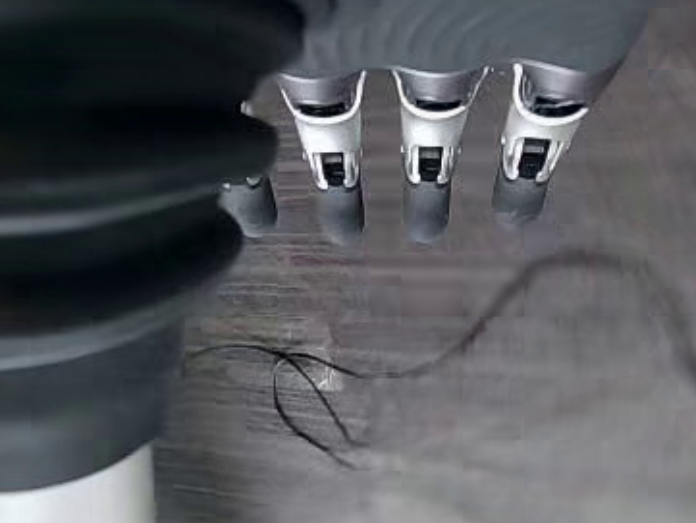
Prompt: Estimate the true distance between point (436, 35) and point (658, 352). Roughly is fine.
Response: 77 cm

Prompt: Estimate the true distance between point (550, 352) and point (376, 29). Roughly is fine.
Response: 80 cm

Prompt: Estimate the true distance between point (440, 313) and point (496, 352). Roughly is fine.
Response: 10 cm

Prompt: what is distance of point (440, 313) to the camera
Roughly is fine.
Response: 88 cm

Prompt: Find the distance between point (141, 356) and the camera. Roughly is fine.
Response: 7 cm

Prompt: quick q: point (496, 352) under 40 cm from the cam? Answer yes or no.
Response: no

